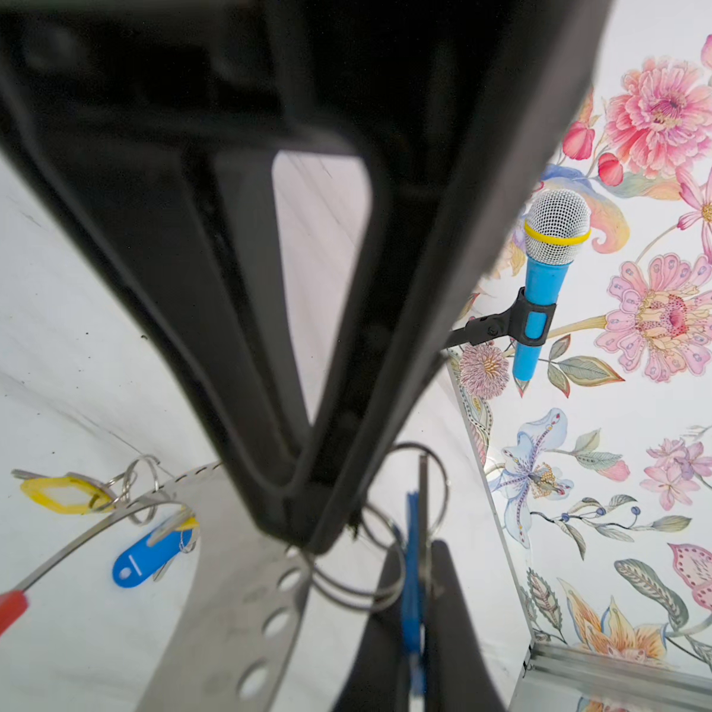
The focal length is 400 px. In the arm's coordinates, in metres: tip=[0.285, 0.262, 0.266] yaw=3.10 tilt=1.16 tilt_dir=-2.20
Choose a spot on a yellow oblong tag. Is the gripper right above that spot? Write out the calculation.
Yellow oblong tag: at (59, 493)
Going straight down, the gripper lands at: (72, 538)
Gap right in the image ≈ -0.013 m
Gap up in the image ≈ 0.023 m
Image right, in the arm's axes = (cos(yaw), sin(yaw)) = (cos(3.10), sin(3.10)) = (-0.999, 0.042)
Image up, in the arm's axes = (-sin(yaw), cos(yaw)) = (-0.042, -0.999)
Move = gap right × image right + gap up × image up = -0.013 × (-0.999, 0.042) + 0.023 × (-0.042, -0.999) = (0.012, -0.024) m
Goal = tip + move = (0.285, 0.262) + (0.012, -0.024) = (0.297, 0.238) m
Length of the move = √(0.012² + (-0.024)²) = 0.027 m
Lined up (within 0.02 m)? 0.027 ≥ 0.02, so no
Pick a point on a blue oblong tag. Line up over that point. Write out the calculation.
Blue oblong tag: at (145, 558)
Going straight down, the gripper lands at: (72, 538)
Gap right in the image ≈ 0.042 m
Gap up in the image ≈ -0.012 m
Image right, in the arm's axes = (cos(yaw), sin(yaw)) = (cos(3.10), sin(3.10)) = (-0.999, 0.042)
Image up, in the arm's axes = (-sin(yaw), cos(yaw)) = (-0.042, -0.999)
Move = gap right × image right + gap up × image up = 0.042 × (-0.999, 0.042) + (-0.012) × (-0.042, -0.999) = (-0.041, 0.014) m
Goal = tip + move = (0.285, 0.262) + (-0.041, 0.014) = (0.244, 0.276) m
Length of the move = √((-0.041)² + 0.014²) = 0.043 m
Lined up before moving (within 0.02 m)? 0.043 ≥ 0.02, so no
